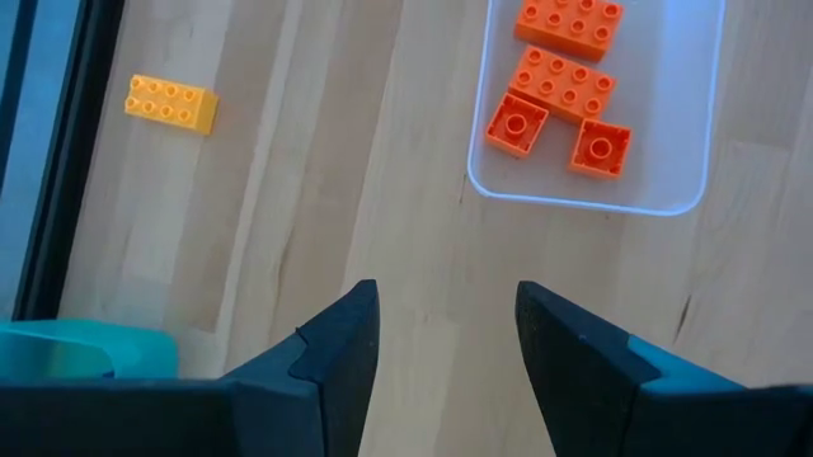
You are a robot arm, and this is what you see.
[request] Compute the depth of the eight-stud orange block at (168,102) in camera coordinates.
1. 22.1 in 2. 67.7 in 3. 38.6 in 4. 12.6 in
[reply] 4. 12.6 in
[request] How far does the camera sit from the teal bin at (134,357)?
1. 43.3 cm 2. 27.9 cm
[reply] 2. 27.9 cm
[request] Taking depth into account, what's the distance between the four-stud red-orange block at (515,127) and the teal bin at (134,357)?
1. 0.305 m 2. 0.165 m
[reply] 1. 0.305 m
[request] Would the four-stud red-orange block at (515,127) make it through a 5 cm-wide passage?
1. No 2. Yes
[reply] 2. Yes
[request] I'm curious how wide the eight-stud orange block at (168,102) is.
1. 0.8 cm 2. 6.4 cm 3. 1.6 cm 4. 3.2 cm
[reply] 4. 3.2 cm
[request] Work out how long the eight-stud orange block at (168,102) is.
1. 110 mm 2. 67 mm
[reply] 2. 67 mm
